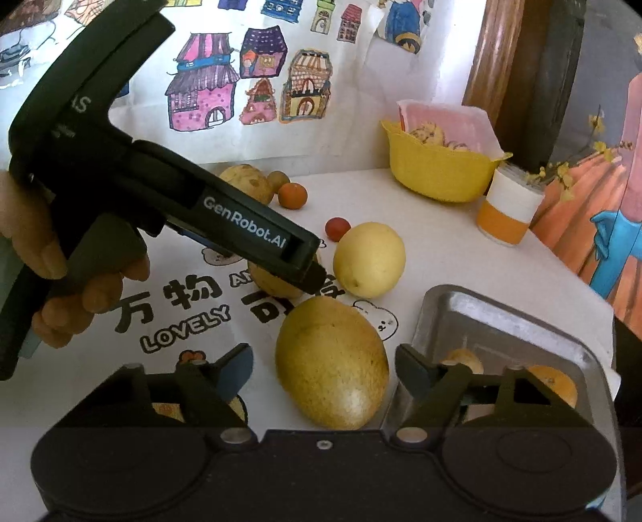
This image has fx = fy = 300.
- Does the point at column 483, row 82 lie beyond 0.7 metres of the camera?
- No
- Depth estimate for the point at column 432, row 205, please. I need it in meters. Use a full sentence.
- The camera is separated from the point at column 432, row 205 by 0.433 metres.
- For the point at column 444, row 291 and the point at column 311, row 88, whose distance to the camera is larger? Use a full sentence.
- Comparing the point at column 311, row 88 and the point at column 444, row 291, the more distant object is the point at column 311, row 88.
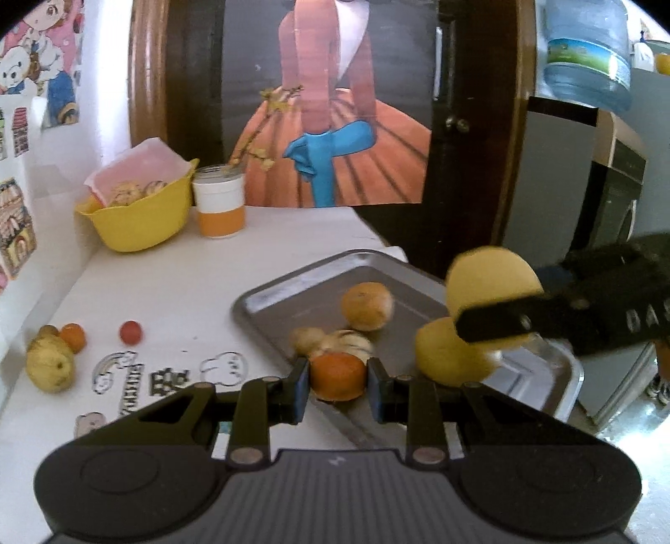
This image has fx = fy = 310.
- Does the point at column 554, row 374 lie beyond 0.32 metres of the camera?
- No
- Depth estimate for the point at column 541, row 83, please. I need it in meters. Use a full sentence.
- The camera is separated from the point at column 541, row 83 by 0.583 metres.
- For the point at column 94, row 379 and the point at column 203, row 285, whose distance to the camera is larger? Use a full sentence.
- Comparing the point at column 203, row 285 and the point at column 94, row 379, the more distant object is the point at column 203, row 285.
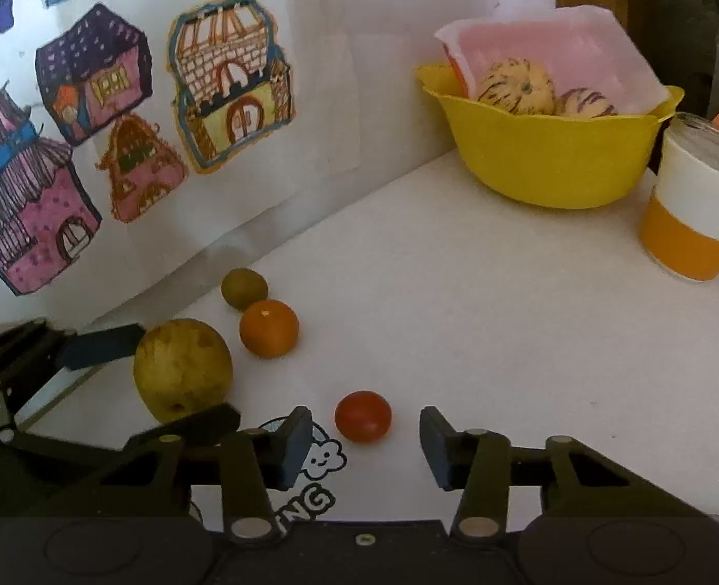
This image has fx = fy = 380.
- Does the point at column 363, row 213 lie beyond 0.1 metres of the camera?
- Yes
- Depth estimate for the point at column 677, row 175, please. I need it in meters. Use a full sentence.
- The camera is separated from the point at column 677, row 175 by 0.184 metres.
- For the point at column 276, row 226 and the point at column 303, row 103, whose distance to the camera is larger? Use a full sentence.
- Comparing the point at column 303, row 103 and the point at column 276, row 226, the more distant object is the point at column 276, row 226.
